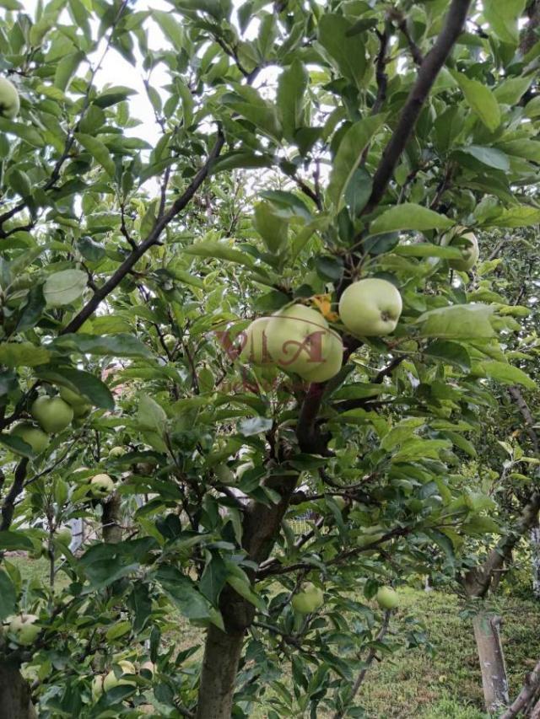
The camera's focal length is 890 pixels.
[request] At what distance from the camera does the unripe apple located at (300, 340) appear (metres)? Answer in JSON.
[reply] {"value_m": 0.827}
[request] Of the green leaf located at (102, 346) and point (175, 456), which has the smaller depth? Answer in JSON.
[reply] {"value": "green leaf located at (102, 346)"}
[request] Depth to the apple cluster located at (315, 333), please. In metres, please. Answer in JSON.
[reply] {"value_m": 0.832}
[request] Can you estimate how far the unripe apple located at (300, 340) is from the apple cluster located at (315, 333) (metres)? Answer in JSON.
[reply] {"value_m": 0.016}
[request] Quick one: depth of point (183, 428) (metres)? Answer in JSON.
[reply] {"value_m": 1.031}
